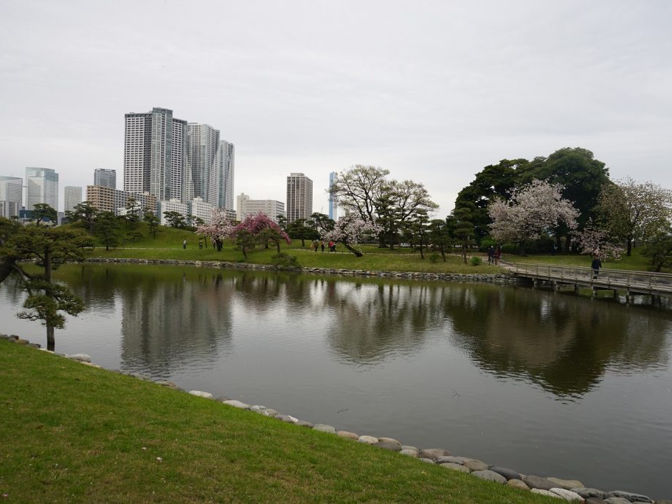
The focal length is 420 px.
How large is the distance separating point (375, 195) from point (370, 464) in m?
56.4

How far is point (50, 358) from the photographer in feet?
36.7

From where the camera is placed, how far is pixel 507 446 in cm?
979

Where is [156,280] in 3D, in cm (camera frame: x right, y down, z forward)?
(-1649, 264, 3836)

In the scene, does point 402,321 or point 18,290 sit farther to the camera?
point 18,290

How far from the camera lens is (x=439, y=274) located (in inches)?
1855

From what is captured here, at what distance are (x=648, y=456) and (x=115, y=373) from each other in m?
13.3

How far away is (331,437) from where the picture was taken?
8.38 meters

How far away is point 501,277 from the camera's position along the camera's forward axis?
44675 millimetres

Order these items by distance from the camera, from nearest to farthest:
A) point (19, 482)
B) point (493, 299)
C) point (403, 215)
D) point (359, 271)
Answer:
point (19, 482) → point (493, 299) → point (359, 271) → point (403, 215)

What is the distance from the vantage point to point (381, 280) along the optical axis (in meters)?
46.1

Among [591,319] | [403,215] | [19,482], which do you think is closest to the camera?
[19,482]

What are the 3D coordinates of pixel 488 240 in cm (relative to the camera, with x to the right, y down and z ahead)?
(2046, -158, 5715)

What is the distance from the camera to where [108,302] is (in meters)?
25.8

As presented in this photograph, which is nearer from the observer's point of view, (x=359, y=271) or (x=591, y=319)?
(x=591, y=319)

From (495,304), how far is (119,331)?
24.1 m

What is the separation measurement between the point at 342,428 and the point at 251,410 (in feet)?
7.27

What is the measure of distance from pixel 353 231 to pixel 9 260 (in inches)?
1729

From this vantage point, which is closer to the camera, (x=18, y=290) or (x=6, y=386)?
(x=6, y=386)

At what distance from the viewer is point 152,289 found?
105ft

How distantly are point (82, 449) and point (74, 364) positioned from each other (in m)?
5.77

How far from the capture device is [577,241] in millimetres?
54027

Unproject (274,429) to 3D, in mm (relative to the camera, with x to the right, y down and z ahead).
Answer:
(-1201, 3484, 8256)
